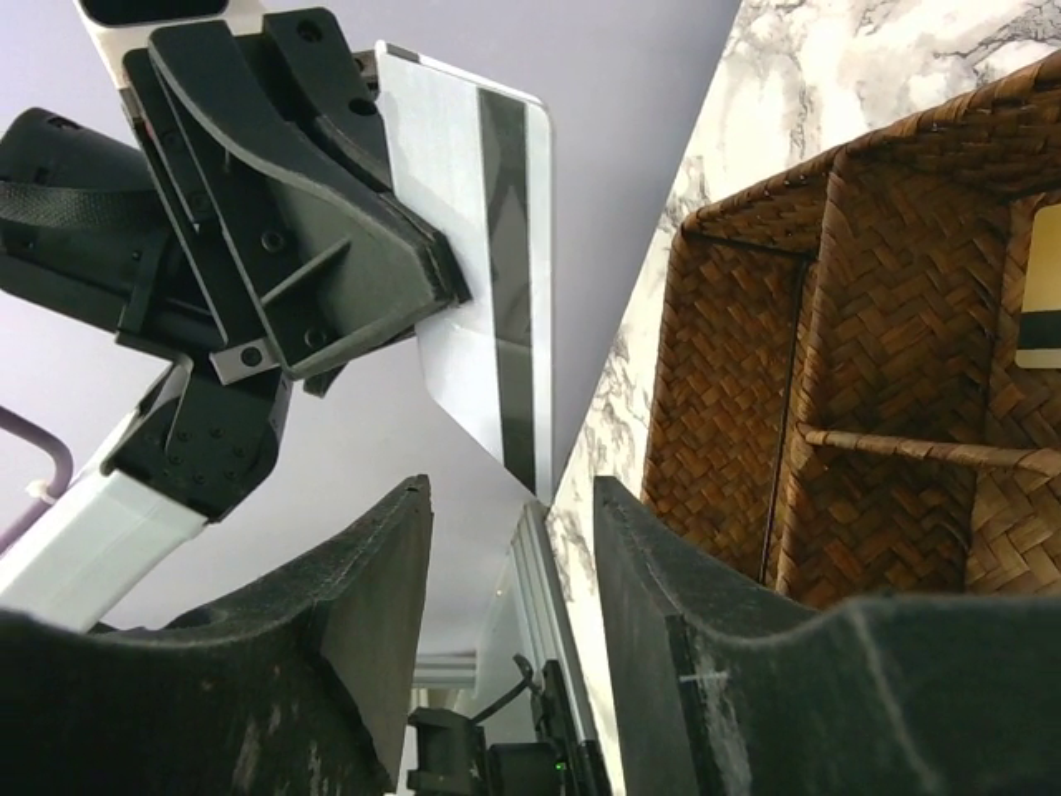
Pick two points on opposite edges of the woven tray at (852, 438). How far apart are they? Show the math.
True size ≈ 13.9 cm
Edges: (662, 330), (1015, 330)
Size in the image = 1015 − 662 = 353 px
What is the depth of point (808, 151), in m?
0.35
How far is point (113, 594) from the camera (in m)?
0.32
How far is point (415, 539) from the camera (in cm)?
11.9
